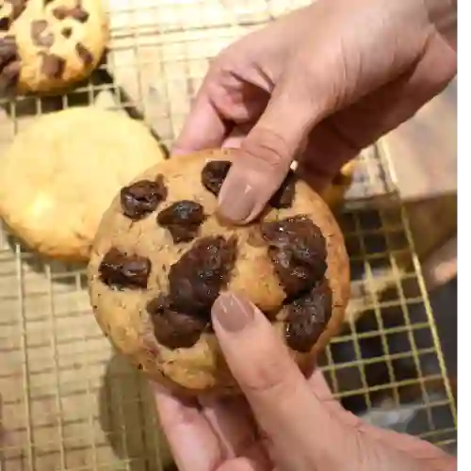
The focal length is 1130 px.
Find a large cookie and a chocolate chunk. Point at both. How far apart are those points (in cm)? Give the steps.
Large cookie: at (211, 260), depth ≈ 39.4 cm
Chocolate chunk: at (202, 275), depth ≈ 39.3 cm
Offset across the image ≈ 0.6 cm
Depth offset = 39.4 - 39.3 = 0.1 cm
Straight-line distance = sqrt(offset across the image^2 + depth offset^2) = sqrt(0.6^2 + 0.1^2) = 0.6 cm
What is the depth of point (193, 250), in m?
0.398
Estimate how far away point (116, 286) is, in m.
0.414
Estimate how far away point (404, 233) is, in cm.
53.7
